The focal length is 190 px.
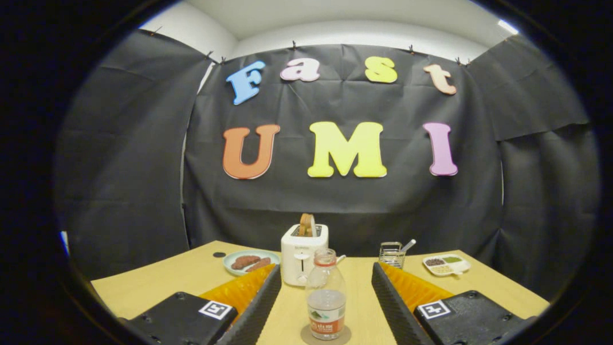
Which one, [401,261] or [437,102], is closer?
[401,261]

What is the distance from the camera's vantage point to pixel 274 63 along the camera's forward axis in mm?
1074

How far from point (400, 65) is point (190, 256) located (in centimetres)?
159.1

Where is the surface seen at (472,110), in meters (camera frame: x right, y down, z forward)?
(0.926, -0.459, 0.697)

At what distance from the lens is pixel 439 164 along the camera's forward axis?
27.37 inches

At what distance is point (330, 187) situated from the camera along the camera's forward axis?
77.8cm

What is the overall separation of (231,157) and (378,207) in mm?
766

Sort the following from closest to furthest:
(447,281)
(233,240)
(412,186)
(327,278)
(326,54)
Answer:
1. (327,278)
2. (447,281)
3. (412,186)
4. (233,240)
5. (326,54)

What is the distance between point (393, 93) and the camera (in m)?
0.849

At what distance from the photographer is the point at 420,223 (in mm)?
674

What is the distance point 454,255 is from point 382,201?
40.5 cm

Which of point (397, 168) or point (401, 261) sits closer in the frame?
point (401, 261)

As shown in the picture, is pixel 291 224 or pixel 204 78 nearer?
pixel 291 224

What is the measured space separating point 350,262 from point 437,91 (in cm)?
109.8

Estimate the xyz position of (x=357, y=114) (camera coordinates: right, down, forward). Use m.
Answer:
(0.239, -0.332, 0.857)

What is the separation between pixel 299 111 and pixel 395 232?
2.625 feet

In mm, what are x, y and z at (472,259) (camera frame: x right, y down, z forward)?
(589, 339, 394)

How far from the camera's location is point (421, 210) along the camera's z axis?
0.684 metres

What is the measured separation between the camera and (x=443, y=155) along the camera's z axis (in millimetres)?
698

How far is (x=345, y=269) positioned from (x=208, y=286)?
427mm

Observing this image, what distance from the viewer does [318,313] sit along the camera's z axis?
6.88 inches

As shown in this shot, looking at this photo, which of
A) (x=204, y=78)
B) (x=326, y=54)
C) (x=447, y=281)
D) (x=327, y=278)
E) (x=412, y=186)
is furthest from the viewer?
(x=204, y=78)

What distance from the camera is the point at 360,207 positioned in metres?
0.726
